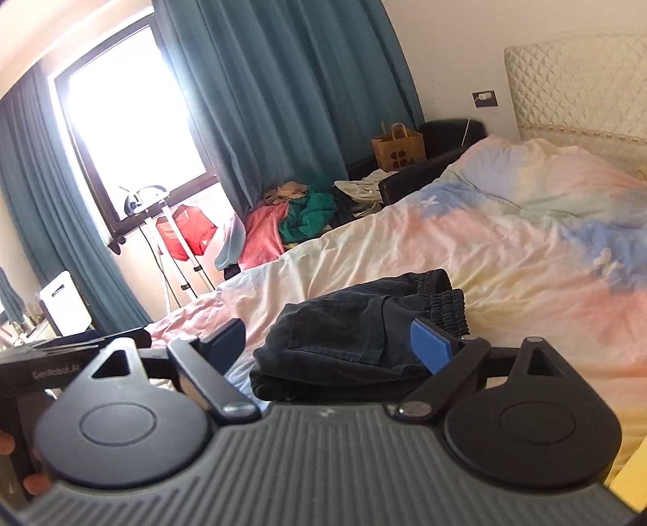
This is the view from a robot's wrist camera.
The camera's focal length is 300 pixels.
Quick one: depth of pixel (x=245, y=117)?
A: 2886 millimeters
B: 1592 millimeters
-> B
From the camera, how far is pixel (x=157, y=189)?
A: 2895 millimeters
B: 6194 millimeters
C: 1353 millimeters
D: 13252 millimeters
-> C
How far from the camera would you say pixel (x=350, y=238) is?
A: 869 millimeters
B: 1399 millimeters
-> A
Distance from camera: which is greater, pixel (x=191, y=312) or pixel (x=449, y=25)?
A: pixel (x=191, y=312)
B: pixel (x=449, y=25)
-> B
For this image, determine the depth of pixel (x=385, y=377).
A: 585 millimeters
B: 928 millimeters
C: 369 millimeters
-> C
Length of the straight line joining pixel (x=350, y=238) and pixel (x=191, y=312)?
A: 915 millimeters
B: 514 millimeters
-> B
